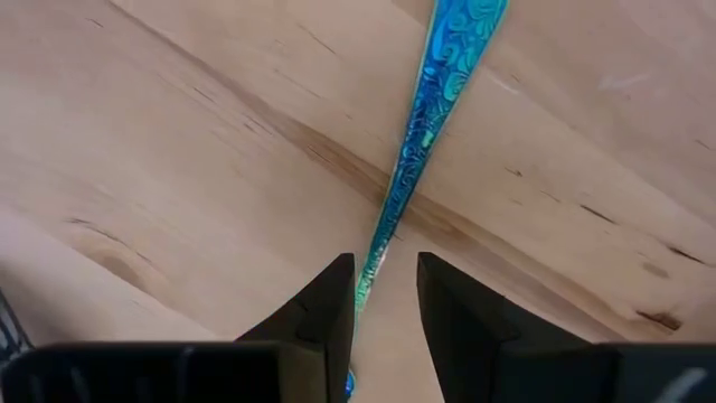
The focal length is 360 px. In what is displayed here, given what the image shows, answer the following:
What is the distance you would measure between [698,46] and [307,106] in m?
0.113

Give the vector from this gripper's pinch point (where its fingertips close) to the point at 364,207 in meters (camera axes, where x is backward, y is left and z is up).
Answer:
(-0.016, 0.008, 0.017)

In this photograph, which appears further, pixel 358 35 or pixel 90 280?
pixel 90 280

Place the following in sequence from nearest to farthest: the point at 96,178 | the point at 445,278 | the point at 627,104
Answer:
the point at 445,278 < the point at 627,104 < the point at 96,178

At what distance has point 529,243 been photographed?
12.2cm

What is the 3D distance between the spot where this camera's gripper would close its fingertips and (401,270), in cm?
2.2

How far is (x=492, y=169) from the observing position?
0.381 feet

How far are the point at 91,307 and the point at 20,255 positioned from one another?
3.5 cm

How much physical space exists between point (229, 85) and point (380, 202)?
6.3 centimetres

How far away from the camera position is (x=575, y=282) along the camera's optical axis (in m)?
0.124

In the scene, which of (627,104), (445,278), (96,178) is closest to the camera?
(445,278)

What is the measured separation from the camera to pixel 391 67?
111mm

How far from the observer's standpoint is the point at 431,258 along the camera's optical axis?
9.9 centimetres

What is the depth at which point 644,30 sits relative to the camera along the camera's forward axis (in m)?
0.100

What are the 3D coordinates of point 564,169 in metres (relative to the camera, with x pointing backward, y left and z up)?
(-0.113, -0.066, 0.011)

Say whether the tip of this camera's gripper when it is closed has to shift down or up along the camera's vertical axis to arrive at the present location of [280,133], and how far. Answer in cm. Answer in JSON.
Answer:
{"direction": "up", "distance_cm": 4.2}

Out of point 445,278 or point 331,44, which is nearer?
point 445,278

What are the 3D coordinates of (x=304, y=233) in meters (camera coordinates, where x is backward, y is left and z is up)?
(-0.130, 0.018, -0.011)

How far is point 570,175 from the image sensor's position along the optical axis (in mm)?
114

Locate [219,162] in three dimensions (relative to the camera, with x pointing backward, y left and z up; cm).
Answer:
(-12.6, 4.7, 1.4)

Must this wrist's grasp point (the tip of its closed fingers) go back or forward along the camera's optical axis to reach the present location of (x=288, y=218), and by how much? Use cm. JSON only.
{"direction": "forward", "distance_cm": 2.0}

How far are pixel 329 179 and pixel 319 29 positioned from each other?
4.7 cm

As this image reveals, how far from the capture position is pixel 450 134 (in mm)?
115

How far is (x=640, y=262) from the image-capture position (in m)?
0.119

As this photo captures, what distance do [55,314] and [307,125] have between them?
139mm

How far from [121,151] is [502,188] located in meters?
0.133

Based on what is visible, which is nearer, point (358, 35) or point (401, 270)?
point (358, 35)
